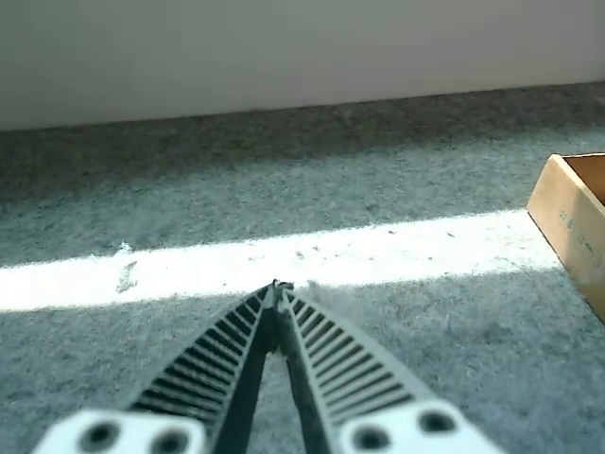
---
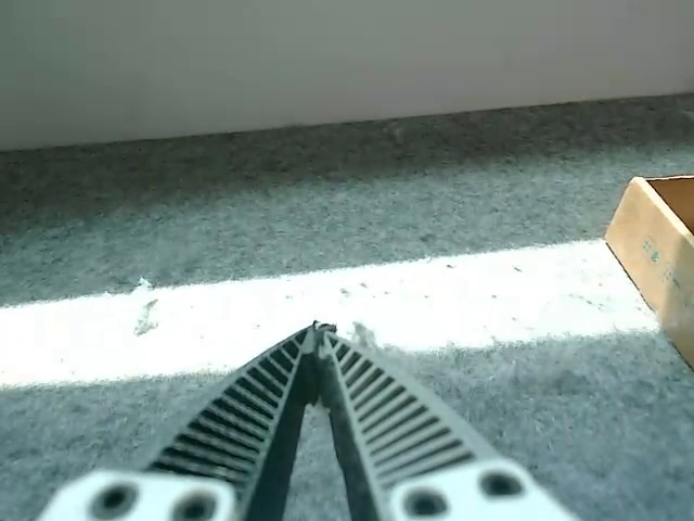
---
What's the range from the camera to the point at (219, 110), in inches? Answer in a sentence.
Measured from the camera, the point at (219, 110) is 17.2 inches away.
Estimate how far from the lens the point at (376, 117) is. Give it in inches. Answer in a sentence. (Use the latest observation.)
The z-distance from the camera to the point at (376, 117) is 18.2 inches.
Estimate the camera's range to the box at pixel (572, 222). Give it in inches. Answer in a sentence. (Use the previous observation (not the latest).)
The photo places the box at pixel (572, 222) at a depth of 10.9 inches.
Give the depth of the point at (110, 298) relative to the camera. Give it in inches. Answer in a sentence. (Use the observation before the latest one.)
The camera is separated from the point at (110, 298) by 10.8 inches.
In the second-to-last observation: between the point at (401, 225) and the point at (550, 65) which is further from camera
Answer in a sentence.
Between the point at (401, 225) and the point at (550, 65), the object deeper in the scene is the point at (550, 65).
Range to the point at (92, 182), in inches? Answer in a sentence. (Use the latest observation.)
The distance from the camera to the point at (92, 182) is 15.5 inches.
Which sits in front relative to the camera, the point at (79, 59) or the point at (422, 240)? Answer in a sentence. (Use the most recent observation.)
Of the point at (79, 59) and the point at (422, 240), the camera is closer to the point at (422, 240).
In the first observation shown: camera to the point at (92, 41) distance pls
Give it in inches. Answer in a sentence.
Relative to the camera, the point at (92, 41) sits at a depth of 15.3 inches.
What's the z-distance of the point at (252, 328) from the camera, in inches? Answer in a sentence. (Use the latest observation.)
The range from the camera to the point at (252, 328) is 11.0 inches.
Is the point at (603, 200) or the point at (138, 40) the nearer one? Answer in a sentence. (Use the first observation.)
Comparing the point at (603, 200) and the point at (138, 40), the smaller distance from the camera belongs to the point at (603, 200).
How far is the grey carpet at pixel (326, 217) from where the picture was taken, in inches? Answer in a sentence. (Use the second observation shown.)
From the lens, the grey carpet at pixel (326, 217) is about 14.0 inches away.
